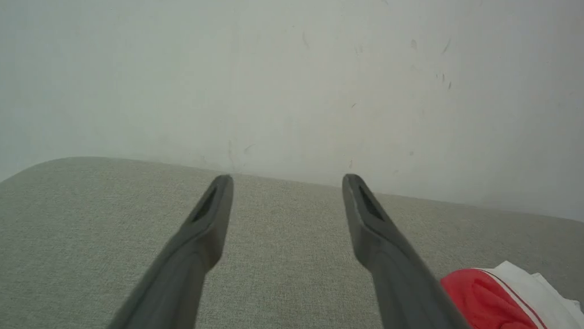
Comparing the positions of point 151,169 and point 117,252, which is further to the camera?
point 151,169

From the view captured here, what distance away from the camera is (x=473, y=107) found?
0.56 meters

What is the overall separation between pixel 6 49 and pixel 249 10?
472mm

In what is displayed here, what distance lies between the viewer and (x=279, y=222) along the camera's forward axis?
0.36 m

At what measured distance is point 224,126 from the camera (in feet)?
1.91

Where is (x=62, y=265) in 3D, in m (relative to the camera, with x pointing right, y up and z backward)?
(-0.206, -0.091, -0.258)

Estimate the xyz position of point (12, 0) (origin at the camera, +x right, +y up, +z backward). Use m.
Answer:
(-0.501, 0.291, -0.464)

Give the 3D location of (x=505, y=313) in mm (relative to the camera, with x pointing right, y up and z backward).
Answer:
(180, -126, -239)

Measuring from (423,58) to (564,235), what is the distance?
381 millimetres

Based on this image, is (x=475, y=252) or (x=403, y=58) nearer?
(x=475, y=252)

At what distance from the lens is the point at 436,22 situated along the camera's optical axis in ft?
1.59

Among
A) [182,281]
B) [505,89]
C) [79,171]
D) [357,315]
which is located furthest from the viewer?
[505,89]

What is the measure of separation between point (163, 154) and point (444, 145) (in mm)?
604

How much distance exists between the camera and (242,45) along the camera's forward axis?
506 mm

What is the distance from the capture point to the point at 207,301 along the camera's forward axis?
246 millimetres

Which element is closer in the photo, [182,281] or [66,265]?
[182,281]

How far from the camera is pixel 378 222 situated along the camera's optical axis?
0.08m

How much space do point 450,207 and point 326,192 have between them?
215 millimetres

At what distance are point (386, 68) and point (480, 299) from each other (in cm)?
40.8

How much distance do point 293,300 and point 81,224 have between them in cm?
23.8

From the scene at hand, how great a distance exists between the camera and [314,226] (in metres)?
0.36

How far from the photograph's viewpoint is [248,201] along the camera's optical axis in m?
0.39

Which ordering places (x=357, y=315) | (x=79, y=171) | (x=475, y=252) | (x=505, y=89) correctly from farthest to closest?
(x=505, y=89) → (x=79, y=171) → (x=475, y=252) → (x=357, y=315)
